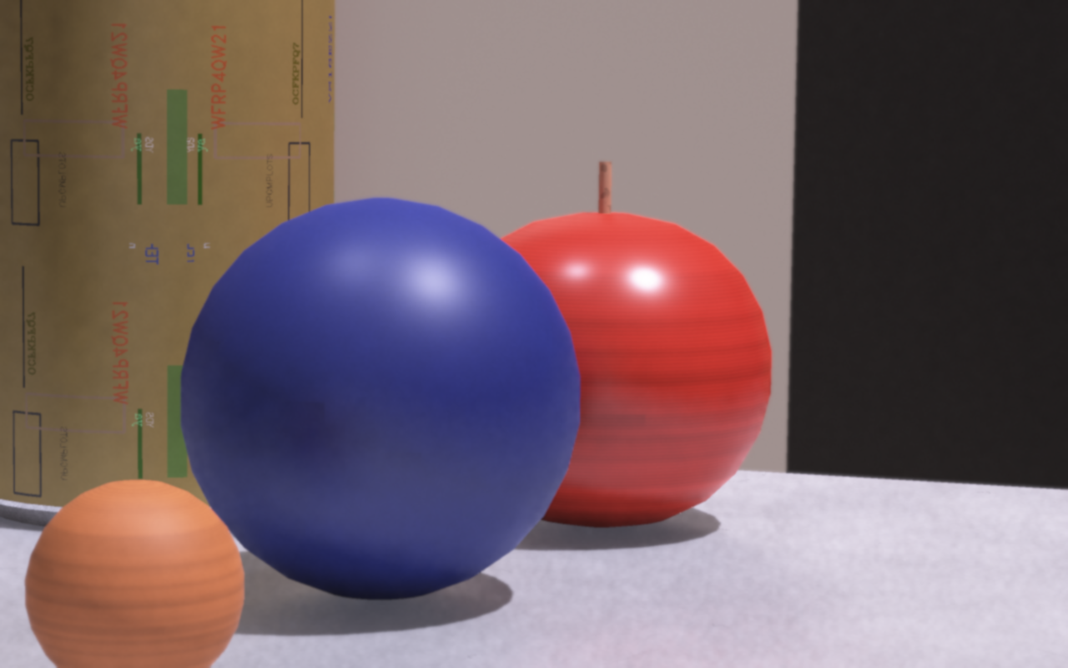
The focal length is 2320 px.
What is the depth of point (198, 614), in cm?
31.2
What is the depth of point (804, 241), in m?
5.831
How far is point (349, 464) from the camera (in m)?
0.357
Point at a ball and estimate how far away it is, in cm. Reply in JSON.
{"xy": [380, 398], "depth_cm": 35.5}
